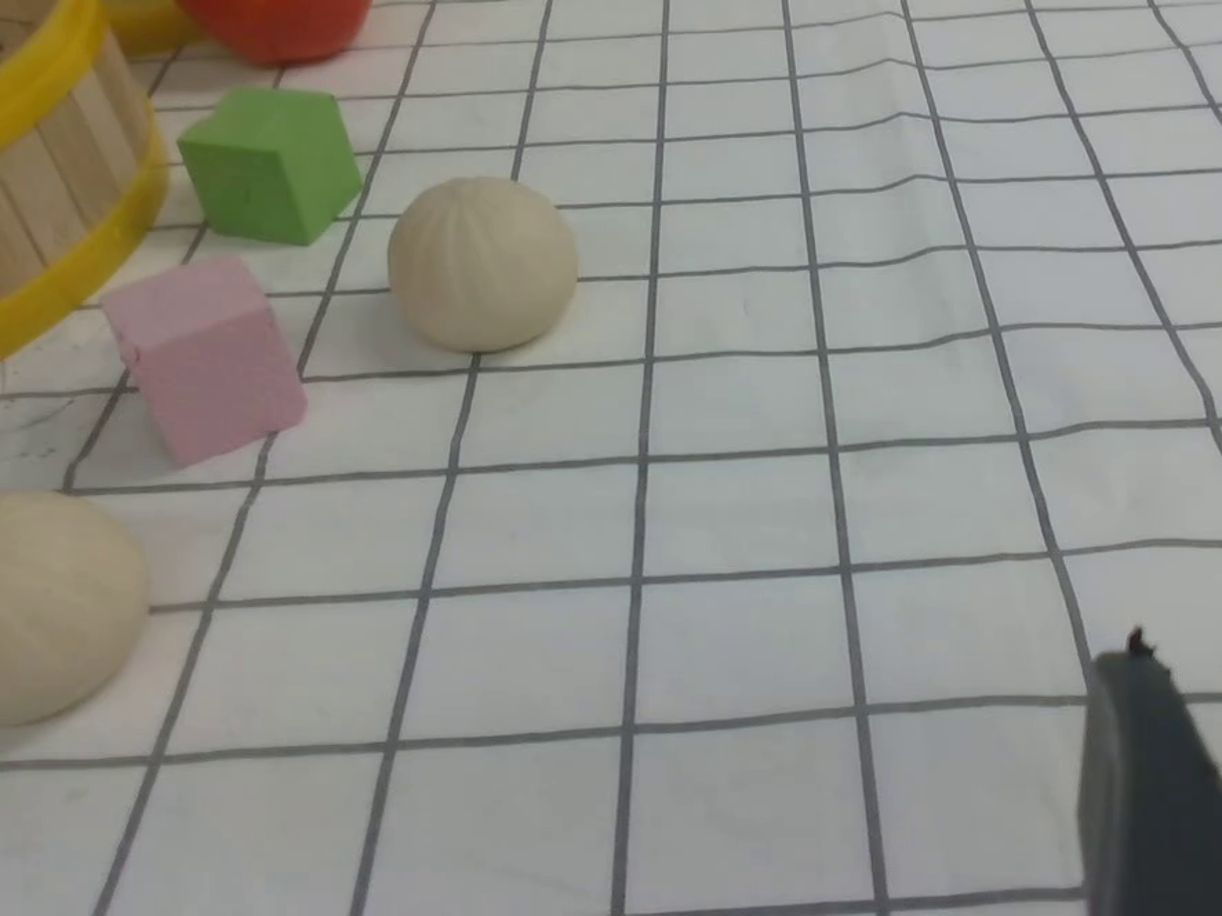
Exceeds 3cm in width: the green cube at (269, 159)? Format: JSON
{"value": true}

what is distance of the green cube at (269, 159) to the camera
(Unit: centimetres) Format: JSON
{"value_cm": 37.1}

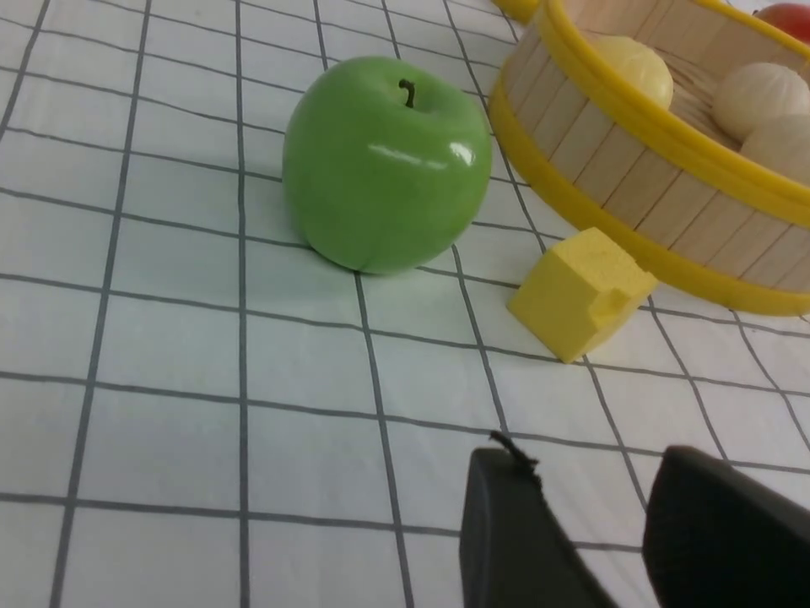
Exceeds 6cm in width: the green apple? Format: JSON
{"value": true}

what is distance of the basket at (635, 167) to the camera
(Unit: centimetres) Format: JSON
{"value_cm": 34.4}

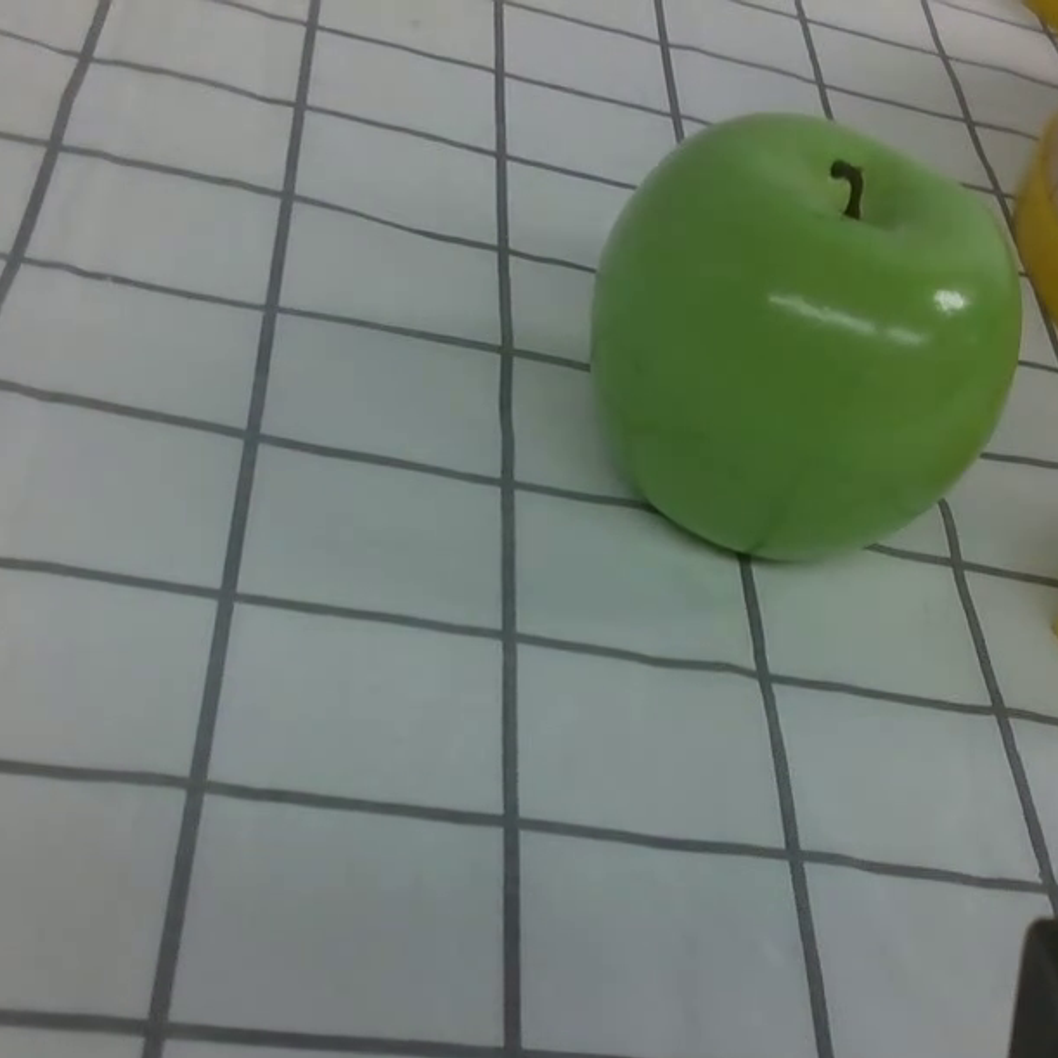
what is distance of the green apple to the camera
(Unit: centimetres) Format: JSON
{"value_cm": 26.2}

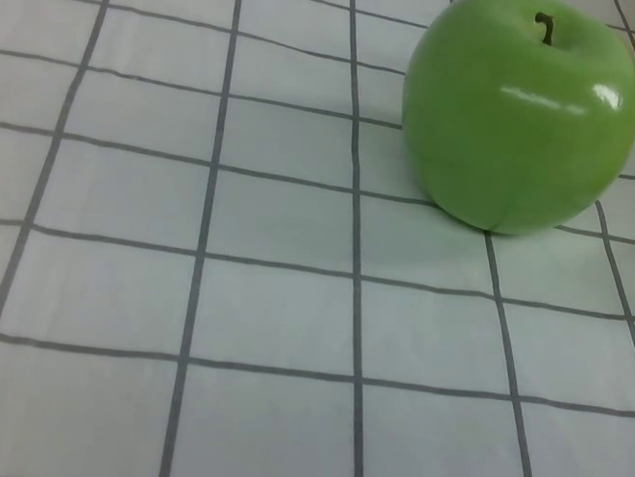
what is distance of the green apple to the camera
(Unit: centimetres) Format: JSON
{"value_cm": 26.3}

